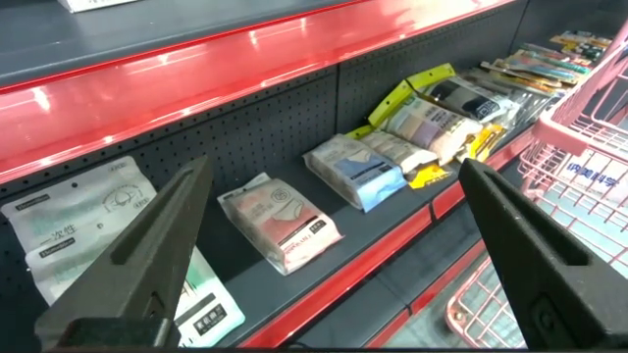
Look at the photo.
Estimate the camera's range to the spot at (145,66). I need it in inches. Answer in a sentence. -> Its depth is about 6.5 inches.
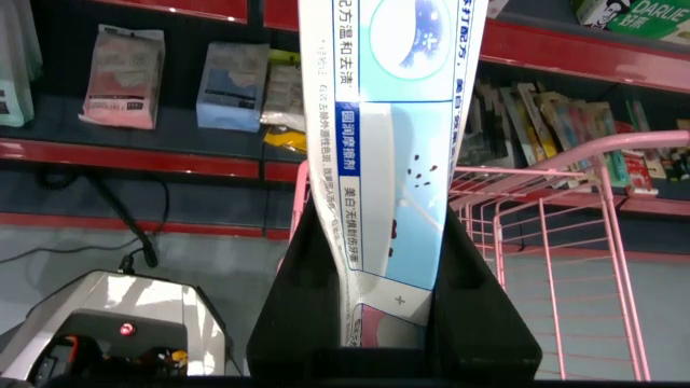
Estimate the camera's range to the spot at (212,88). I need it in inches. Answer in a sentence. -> Its depth is about 25.1 inches.
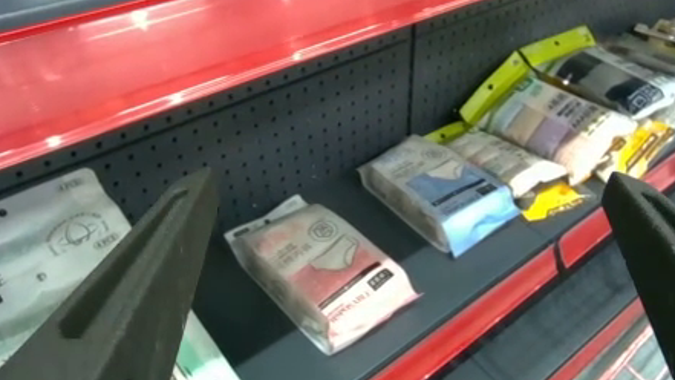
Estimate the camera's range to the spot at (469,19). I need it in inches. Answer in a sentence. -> Its depth is about 28.0 inches.
